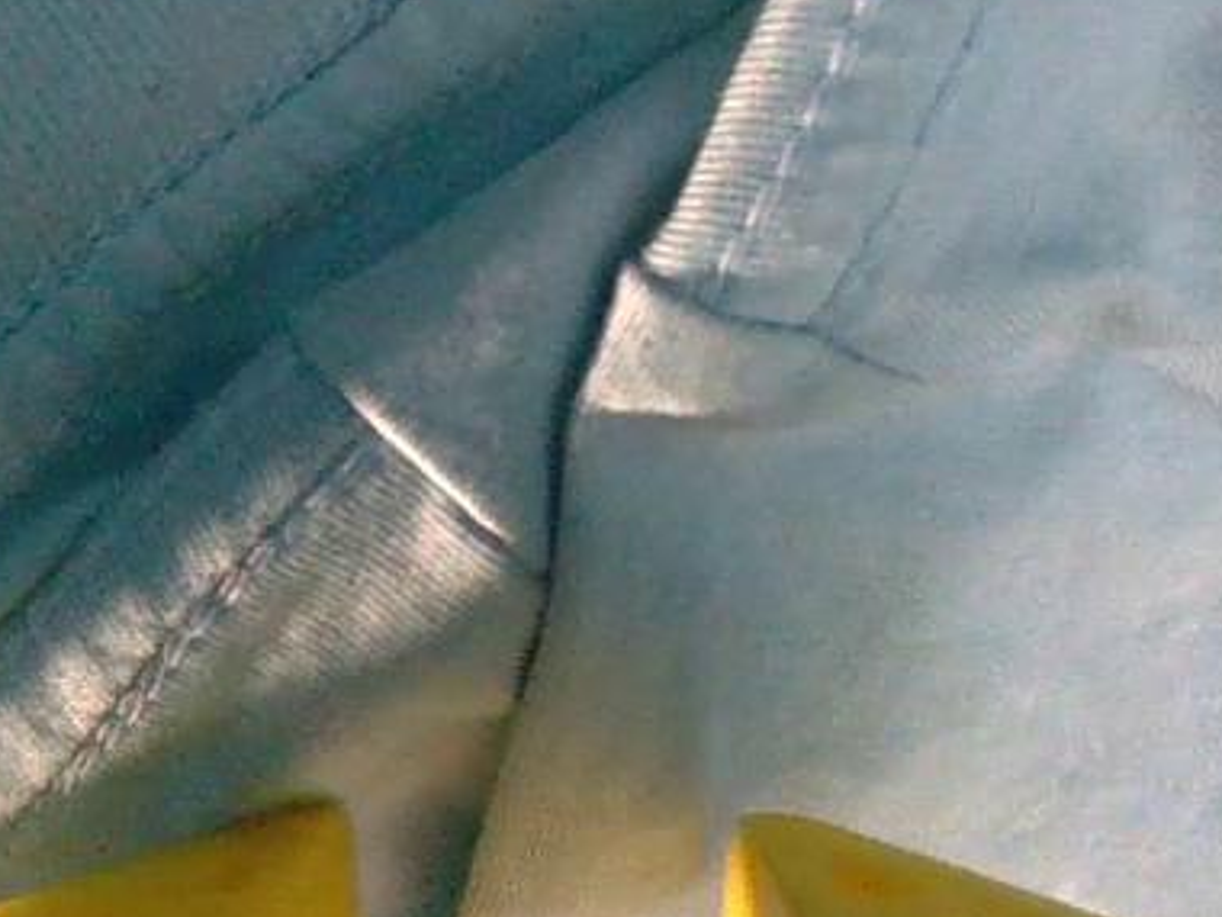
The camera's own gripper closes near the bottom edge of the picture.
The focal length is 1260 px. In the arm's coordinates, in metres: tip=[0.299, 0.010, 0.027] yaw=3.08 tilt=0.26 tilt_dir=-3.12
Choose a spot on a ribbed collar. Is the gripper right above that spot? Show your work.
Ribbed collar: pixel (143, 130)
Where the gripper would land: (516, 803)
Error right in the image ≈ -0.021 m
Error up in the image ≈ 0.055 m
Image right, in the arm's axes = (cos(yaw), sin(yaw)) = (cos(3.08), sin(3.08)) = (-0.998, 0.062)
Image up, in the arm's axes = (-sin(yaw), cos(yaw)) = (-0.062, -0.998)
Move = error right × image right + error up × image up = -0.021 × (-0.998, 0.062) + 0.055 × (-0.062, -0.998) = (0.018, -0.056) m
Target = tip + move = (0.299, 0.010) + (0.018, -0.056) = (0.317, -0.046) m
Distance to move = √(0.018² + (-0.056)²) = 0.059 m
Lined up (within 0.02 m)? 0.059 ≥ 0.02, so no
